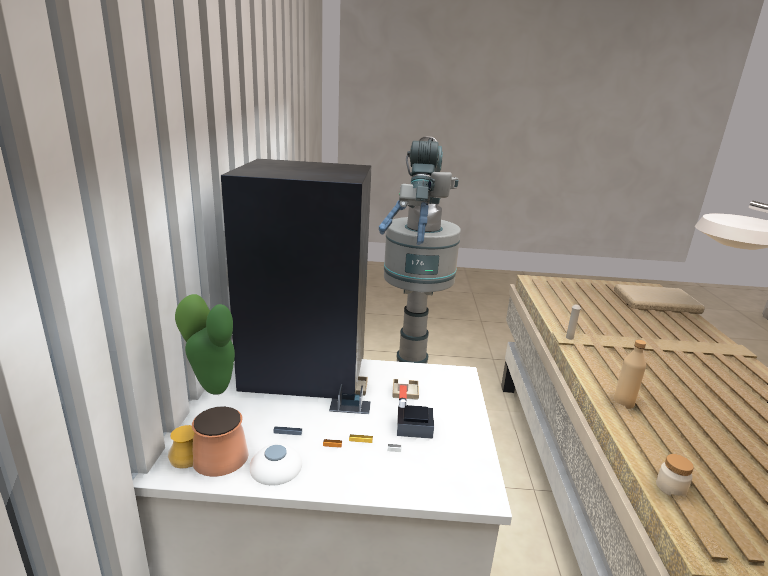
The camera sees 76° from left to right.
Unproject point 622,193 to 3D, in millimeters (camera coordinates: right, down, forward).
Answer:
(2676, -1060, 5473)

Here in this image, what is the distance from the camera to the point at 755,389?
1.785m

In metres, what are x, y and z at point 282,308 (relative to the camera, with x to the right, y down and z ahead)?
(-0.316, 0.064, 1.517)

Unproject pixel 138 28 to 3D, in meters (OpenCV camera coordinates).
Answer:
(-0.554, -0.585, 1.100)

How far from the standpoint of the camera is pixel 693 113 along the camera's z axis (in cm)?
512.9

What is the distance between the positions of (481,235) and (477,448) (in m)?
4.513

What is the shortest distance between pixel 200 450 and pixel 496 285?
3.808 metres

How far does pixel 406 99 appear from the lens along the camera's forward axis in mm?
5215

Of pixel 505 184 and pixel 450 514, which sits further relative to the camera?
pixel 505 184

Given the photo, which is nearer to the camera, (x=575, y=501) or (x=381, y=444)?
(x=381, y=444)

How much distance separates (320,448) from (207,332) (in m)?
0.497

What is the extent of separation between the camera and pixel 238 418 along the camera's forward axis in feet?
4.316

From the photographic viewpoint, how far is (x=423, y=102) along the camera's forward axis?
5218mm

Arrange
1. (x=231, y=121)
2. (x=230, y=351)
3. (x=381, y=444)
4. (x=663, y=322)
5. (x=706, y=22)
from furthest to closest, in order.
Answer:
(x=706, y=22)
(x=663, y=322)
(x=231, y=121)
(x=381, y=444)
(x=230, y=351)

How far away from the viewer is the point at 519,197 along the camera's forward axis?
554.6cm

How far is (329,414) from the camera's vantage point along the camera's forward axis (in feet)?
5.095

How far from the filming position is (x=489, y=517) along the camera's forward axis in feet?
3.993

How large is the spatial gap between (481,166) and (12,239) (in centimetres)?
511.2

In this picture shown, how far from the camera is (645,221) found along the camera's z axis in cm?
557.8

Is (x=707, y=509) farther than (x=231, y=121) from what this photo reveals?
No

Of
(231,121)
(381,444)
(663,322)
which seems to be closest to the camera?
(381,444)

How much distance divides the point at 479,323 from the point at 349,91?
294.4cm

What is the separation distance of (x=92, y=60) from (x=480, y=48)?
4.781 meters
